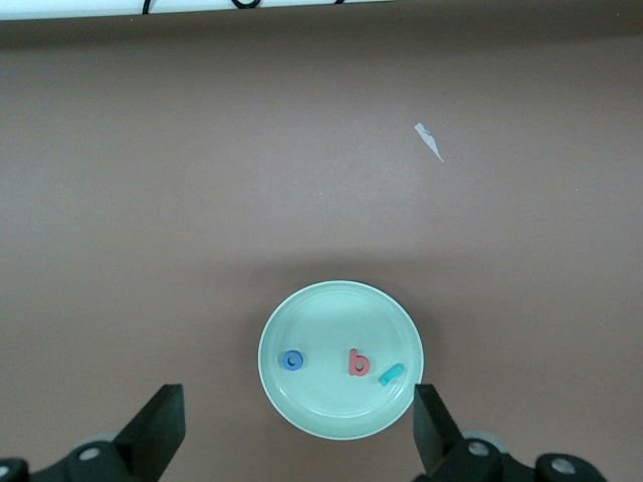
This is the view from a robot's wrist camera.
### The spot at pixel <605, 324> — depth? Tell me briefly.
About 469 mm.

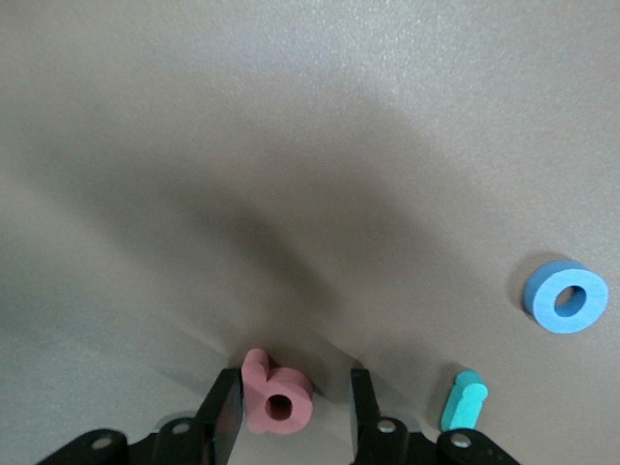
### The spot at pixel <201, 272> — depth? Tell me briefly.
About 143 mm.

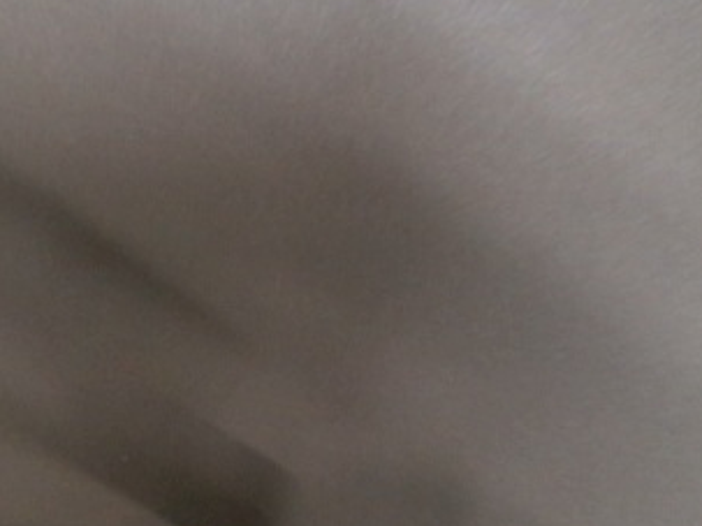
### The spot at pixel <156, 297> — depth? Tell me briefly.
About 155 mm.

